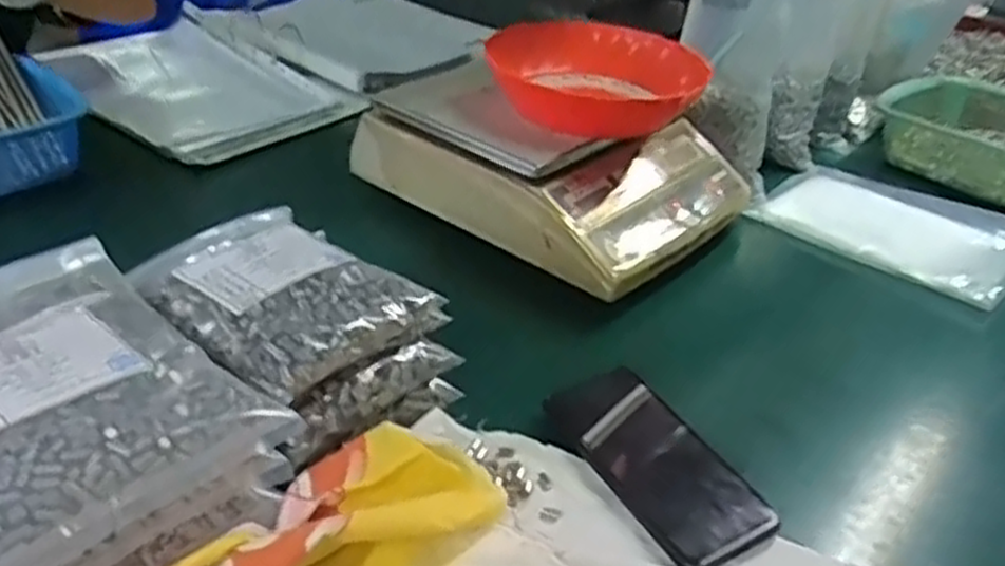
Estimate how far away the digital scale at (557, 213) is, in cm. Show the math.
Edge pixels: (390, 90), (704, 244)
Physical span ≈ 34.8 cm
Span in pixels = √((704 − 390)² + (244 − 90)²) = 350 px
Focal length ≈ 840 px
Depth = focal length × physical span / span in pixels = 840 × 34.8 / 350 = 83.5 cm
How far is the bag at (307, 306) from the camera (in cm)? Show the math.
Edge pixels: (127, 275), (449, 320)
Physical span ≈ 21.5 cm
Span in pixels = √((449 − 127)² + (320 − 275)²) = 325 px
Depth = focal length × physical span / span in pixels = 840 × 21.5 / 325 = 55.6 cm
